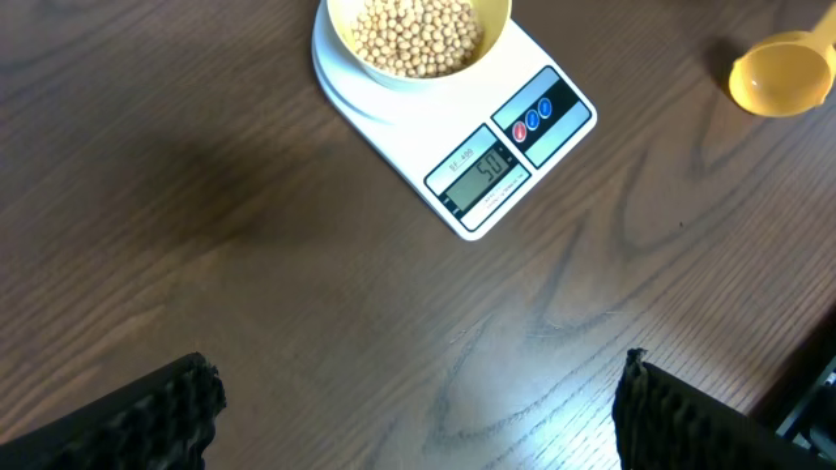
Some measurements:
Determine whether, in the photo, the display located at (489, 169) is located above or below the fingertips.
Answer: above
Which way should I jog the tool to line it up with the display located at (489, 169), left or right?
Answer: right
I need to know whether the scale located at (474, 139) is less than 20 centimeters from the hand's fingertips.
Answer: nope
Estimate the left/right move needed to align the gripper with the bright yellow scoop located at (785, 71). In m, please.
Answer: 0.290 meters right
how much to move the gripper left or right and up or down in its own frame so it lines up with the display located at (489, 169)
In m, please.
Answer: 0.052 meters right and 0.026 meters down
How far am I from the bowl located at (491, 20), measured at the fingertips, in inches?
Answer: 10.8 inches
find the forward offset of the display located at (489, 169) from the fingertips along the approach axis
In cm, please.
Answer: 24.6 centimeters
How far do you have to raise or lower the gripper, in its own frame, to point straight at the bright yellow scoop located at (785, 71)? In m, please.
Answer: 0.042 meters up
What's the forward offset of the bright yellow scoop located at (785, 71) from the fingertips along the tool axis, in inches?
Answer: 11.3 inches
